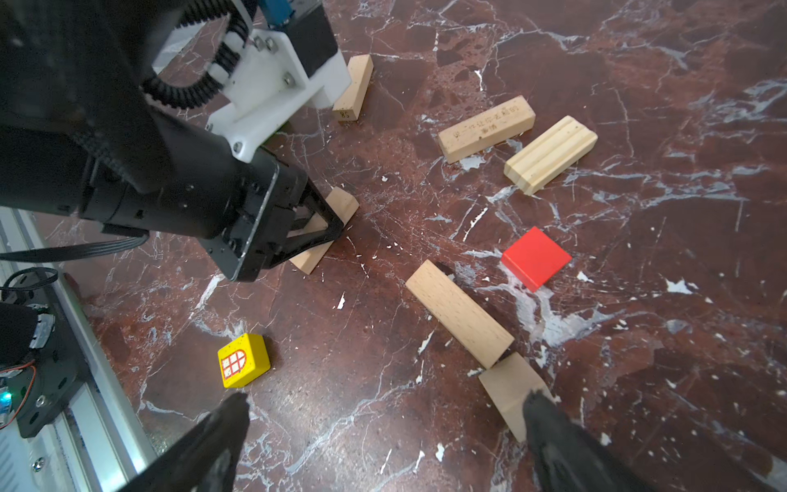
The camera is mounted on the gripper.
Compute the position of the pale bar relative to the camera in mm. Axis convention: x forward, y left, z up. (188, -50, -44)
